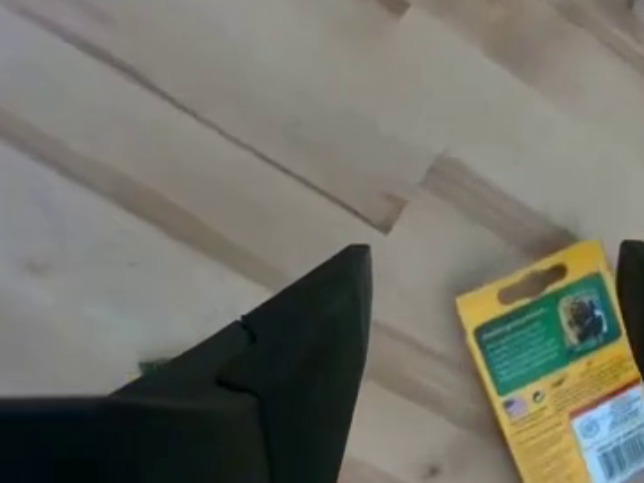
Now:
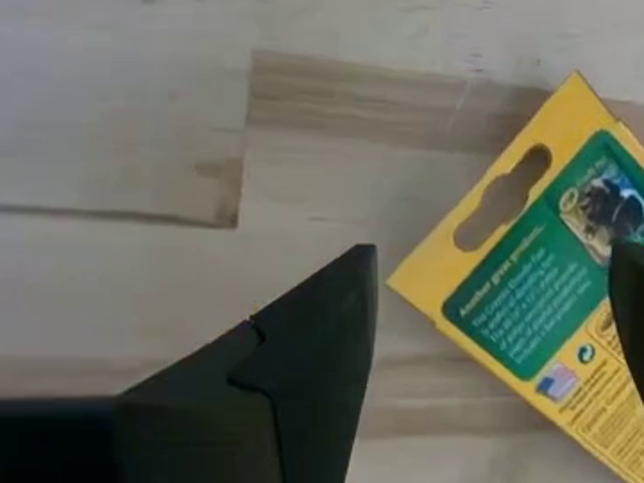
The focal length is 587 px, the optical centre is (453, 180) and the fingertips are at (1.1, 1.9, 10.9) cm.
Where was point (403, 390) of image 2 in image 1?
[424, 371]
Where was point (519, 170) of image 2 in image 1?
[546, 272]
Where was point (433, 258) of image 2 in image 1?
[483, 299]
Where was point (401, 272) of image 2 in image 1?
[463, 300]
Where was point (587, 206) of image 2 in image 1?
[574, 309]
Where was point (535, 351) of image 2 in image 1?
[511, 380]
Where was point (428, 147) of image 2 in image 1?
[501, 237]
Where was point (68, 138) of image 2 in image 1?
[333, 151]
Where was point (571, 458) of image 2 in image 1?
[499, 463]
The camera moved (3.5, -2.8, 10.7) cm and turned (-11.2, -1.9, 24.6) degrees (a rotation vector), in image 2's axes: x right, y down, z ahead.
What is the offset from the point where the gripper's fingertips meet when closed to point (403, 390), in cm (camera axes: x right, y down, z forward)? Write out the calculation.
In image 1: (424, 371)
Lens distortion: small
Without the rotation = (424, 371) rotated by (11.2, 1.9, -24.6) degrees = (499, 245)
Parallax in y = 245 - 390 = -145 px
Pixels from centre = 245 - 180 = 65 px
Depth = (focal length * move down - pixels from centre * move ahead) / parallax = (587 * (-2.8) - 65 * 10.7) / (-145) = (-1643.6 - 695.5) / (-145) = -2339.1 / (-145) = 16.1 cm
Right of the camera = (x - centre x) * depth / focal length = (403 - 453) * 16.1 / 587 = -1.4 cm
Down from the camera = (y - centre y) * depth / focal length = (390 - 180) * 16.1 / 587 = 5.8 cm
From the fingertips = (right, down, depth) - fingertips = (-1.4, 5.8, 16.1) - (1.1, 1.9, 10.9) = (-2.5, 3.9, 5.2) cm
Would the fingertips close on that exact spot? no
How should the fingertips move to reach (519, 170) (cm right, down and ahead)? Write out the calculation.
In image 1: (546, 272)
Lens distortion: small
Without the rotation = (546, 272) rotated by (11.2, 1.9, -24.6) degrees = (571, 109)
Parallax in y = 109 - 170 = -61 px
Pixels from centre = 109 - 180 = -71 px
Depth = (focal length * move down - pixels from centre * move ahead) / parallax = (587 * (-2.8) - (-71) * 10.7) / (-61) = (-1643.6 - (-759.7)) / (-61) = -883.9 / (-61) = 14.5 cm
Right of the camera = (x - centre x) * depth / focal length = (519 - 453) * 14.5 / 587 = 1.6 cm
Down from the camera = (y - centre y) * depth / focal length = (170 - 180) * 14.5 / 587 = -0.2 cm
From the fingertips = (right, down, depth) - fingertips = (1.6, -0.2, 14.5) - (1.1, 1.9, 10.9) = (0.5, -2.1, 3.6) cm
Would the fingertips close on that exact spot? no
